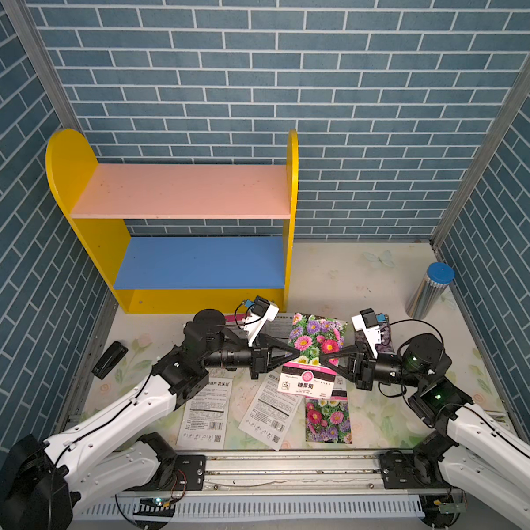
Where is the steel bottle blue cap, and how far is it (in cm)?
(431, 286), 90.1 cm
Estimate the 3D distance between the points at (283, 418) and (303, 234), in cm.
67.4
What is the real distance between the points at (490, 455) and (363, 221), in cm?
83.7
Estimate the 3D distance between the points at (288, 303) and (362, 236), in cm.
44.7
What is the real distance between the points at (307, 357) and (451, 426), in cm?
27.4
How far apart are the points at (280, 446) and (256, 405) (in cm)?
11.3
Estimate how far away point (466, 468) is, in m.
0.601
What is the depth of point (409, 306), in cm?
102.0
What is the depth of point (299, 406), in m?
0.849
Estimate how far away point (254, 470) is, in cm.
76.8
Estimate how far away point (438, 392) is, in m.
0.599
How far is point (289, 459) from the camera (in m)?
0.784
